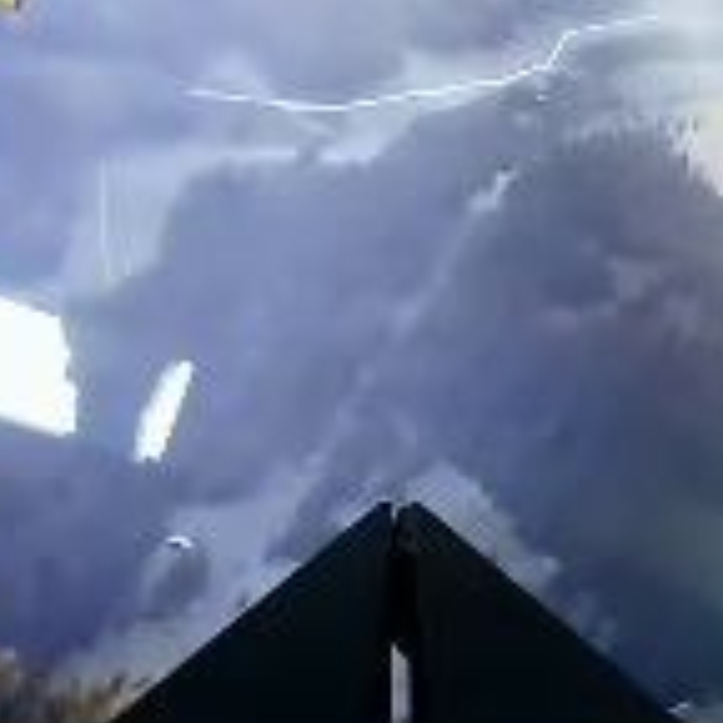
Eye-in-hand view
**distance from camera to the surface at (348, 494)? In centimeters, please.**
48.7

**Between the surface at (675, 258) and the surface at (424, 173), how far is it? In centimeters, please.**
11.6

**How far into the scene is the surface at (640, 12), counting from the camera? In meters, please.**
0.500

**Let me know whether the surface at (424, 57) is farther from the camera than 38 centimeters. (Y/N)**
Y

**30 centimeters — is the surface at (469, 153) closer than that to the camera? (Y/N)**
N

